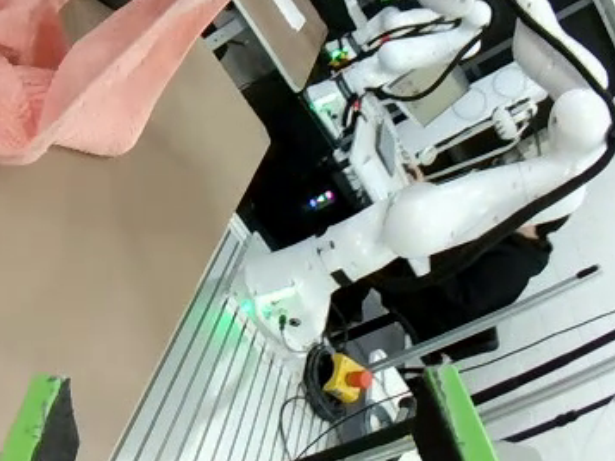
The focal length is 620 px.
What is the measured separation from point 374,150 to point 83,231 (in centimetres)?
193.0

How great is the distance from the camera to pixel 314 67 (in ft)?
7.92

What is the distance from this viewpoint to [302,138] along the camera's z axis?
2.16 m

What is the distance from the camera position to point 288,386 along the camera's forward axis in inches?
45.05

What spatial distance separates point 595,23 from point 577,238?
1.84m

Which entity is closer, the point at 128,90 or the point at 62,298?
the point at 62,298

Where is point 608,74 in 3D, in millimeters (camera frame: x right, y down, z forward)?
(2581, -1291, 4783)

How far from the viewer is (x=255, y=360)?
109.8 cm

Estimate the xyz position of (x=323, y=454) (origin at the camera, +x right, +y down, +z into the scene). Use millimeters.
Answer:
(27, 334, 890)

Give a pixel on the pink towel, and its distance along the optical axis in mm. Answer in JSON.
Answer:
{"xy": [12, 49], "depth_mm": 631}

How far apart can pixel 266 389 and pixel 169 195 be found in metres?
0.44

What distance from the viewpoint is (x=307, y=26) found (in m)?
2.52

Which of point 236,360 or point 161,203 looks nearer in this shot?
point 161,203

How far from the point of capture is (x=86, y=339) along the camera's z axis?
56.3 cm

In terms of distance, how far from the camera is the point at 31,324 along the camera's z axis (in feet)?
1.67

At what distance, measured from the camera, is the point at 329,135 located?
211.7 cm

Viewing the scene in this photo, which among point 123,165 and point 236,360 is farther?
point 236,360

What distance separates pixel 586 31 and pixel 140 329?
4.98 metres
